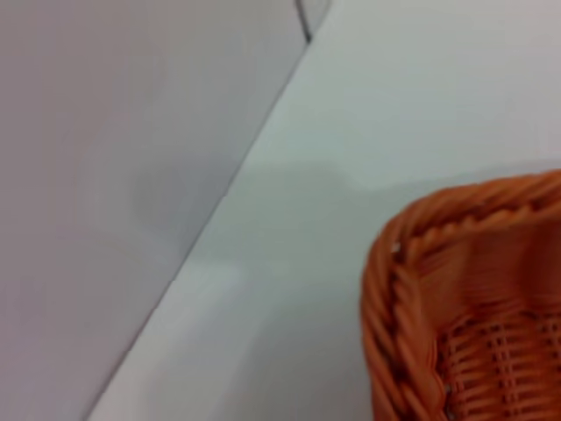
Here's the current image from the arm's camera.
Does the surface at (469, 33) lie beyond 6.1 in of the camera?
yes

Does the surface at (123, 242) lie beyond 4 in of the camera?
yes

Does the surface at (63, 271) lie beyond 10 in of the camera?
no

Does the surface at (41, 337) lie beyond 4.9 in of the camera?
yes

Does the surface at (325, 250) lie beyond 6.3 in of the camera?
yes

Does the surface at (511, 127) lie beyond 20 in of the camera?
no

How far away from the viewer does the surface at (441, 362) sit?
9.3 in

